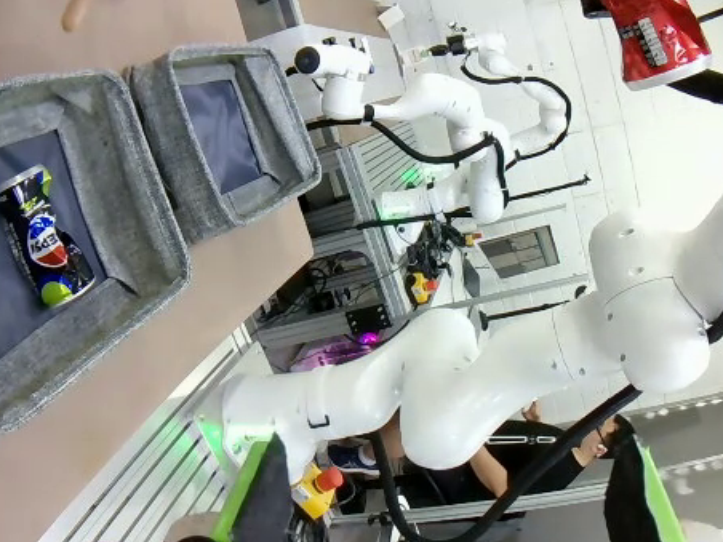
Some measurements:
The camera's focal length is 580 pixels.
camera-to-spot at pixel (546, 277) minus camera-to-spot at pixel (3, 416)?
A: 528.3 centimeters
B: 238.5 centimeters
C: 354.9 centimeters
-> B
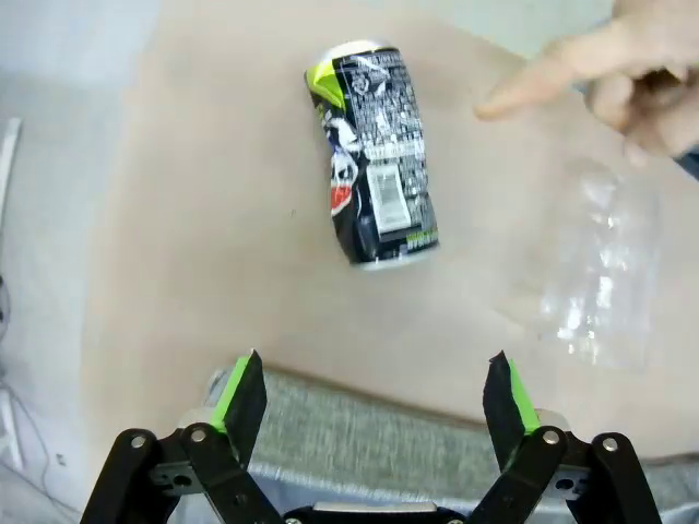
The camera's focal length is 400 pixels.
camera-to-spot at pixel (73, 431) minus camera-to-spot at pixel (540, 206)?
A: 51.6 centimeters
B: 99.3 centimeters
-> B
